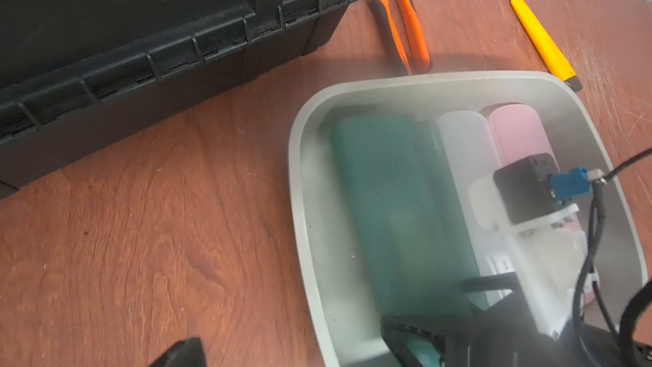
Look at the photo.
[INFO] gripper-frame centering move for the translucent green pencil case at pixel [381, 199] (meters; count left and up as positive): [-0.014, -0.083]
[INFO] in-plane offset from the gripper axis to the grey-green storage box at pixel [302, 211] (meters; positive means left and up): [0.045, -0.054]
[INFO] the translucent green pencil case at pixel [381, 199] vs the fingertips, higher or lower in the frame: higher
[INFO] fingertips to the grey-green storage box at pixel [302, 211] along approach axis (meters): 0.136
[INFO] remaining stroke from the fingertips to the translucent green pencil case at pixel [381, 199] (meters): 0.192
